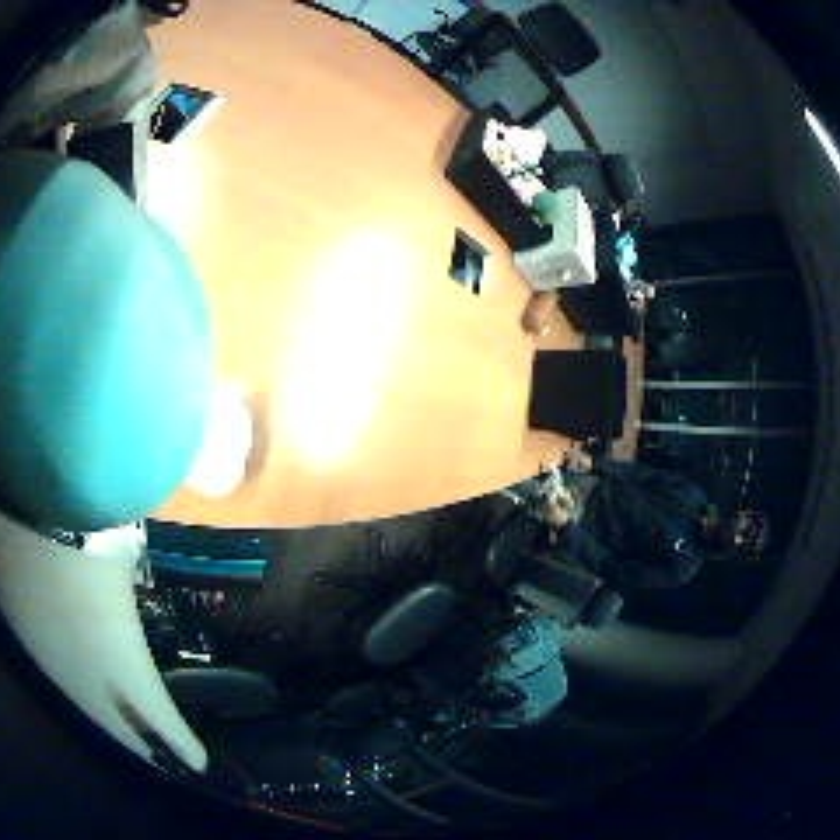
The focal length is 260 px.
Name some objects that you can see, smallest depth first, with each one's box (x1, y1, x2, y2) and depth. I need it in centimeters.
1. white round object: [186, 385, 252, 497]; 27.1 cm
2. white tissue box: [514, 189, 598, 290]; 65.8 cm
3. small black tablet: [448, 231, 486, 294]; 66.7 cm

